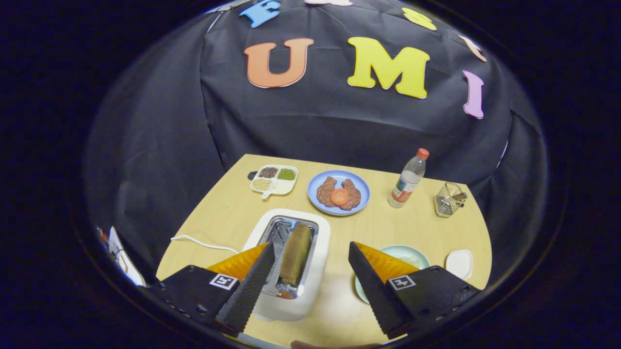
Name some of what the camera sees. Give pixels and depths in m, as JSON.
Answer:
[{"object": "bottle", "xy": [409, 178], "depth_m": 0.382}, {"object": "white toaster", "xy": [313, 279], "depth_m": 0.154}, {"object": "divided dish", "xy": [274, 180], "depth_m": 0.525}, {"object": "pale green plate", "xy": [407, 252], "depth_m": 0.301}, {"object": "wooden table", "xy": [228, 213], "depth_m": 0.418}]

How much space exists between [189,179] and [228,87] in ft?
1.772

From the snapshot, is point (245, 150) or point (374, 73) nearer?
point (374, 73)

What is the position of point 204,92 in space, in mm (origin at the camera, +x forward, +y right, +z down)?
(483, -531, -464)

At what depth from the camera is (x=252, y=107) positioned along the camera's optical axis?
1.974 feet

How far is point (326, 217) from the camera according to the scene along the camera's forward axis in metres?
0.436

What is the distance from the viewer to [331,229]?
40.3 centimetres

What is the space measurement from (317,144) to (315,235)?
1.871 feet

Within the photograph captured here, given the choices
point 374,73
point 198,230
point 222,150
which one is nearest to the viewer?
point 198,230

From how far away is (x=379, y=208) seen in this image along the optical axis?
18.37 inches

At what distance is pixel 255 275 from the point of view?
3.29 inches

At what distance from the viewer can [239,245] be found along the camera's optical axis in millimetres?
332

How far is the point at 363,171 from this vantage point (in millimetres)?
626

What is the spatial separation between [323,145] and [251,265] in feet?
2.227

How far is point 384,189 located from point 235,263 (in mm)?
557

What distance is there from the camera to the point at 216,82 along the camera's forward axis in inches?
18.61

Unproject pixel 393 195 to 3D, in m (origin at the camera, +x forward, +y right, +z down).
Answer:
(0.458, 0.252, 0.068)

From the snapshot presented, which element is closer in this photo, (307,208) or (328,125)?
(307,208)
